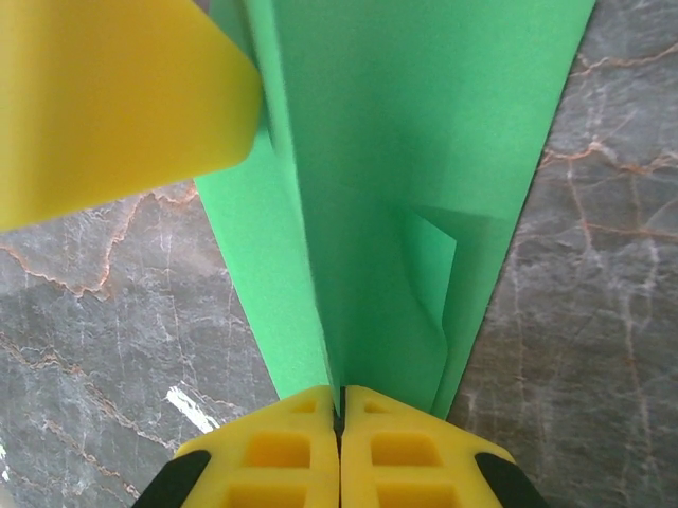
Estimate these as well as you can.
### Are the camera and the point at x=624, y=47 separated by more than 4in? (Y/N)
N

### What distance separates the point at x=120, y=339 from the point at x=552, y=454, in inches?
5.3in

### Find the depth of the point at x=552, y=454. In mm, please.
75mm

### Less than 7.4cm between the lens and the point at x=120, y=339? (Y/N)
N

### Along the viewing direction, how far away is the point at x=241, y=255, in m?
0.110m

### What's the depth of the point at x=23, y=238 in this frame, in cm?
17.6cm

